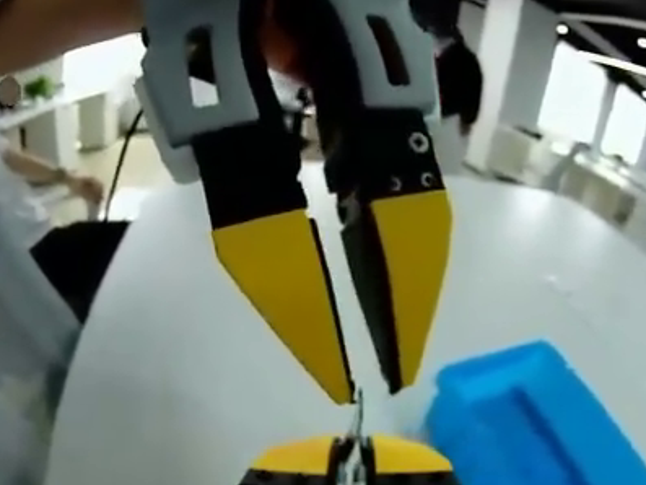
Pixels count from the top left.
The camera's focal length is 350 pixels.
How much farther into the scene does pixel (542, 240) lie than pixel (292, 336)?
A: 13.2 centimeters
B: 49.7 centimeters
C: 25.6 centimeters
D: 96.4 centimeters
B
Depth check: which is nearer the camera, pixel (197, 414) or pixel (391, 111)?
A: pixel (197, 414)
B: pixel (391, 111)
B
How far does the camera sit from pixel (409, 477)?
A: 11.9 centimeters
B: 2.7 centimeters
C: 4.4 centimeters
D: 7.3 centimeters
D
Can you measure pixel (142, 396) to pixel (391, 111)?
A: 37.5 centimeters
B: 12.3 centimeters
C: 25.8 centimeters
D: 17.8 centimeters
C
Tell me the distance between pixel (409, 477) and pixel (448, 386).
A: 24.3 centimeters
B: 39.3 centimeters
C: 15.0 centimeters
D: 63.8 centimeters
C
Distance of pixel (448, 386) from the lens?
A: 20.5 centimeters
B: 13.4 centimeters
A
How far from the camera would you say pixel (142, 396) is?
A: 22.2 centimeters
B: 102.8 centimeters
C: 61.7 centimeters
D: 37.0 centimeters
A
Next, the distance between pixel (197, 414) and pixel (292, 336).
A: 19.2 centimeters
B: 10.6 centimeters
A
